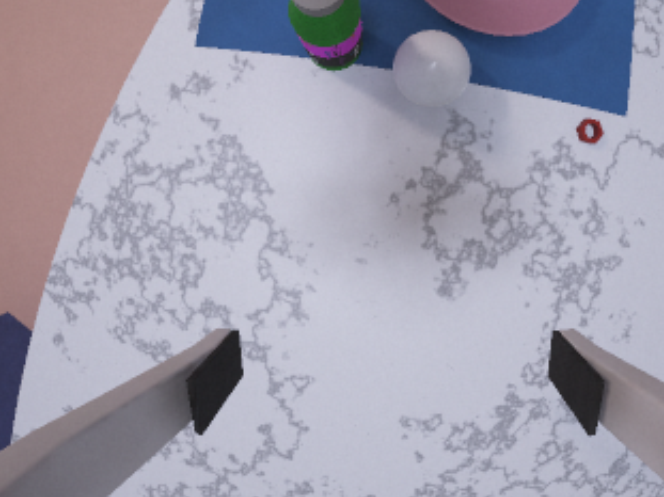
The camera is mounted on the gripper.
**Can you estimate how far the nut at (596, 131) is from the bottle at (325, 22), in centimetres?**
24.4cm.

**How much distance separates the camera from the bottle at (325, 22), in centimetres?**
24.5cm.

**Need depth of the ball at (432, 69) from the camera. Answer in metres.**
0.297m.

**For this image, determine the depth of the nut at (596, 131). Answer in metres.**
0.342m.

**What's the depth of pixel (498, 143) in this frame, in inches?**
14.0in.

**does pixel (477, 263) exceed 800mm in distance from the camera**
No.

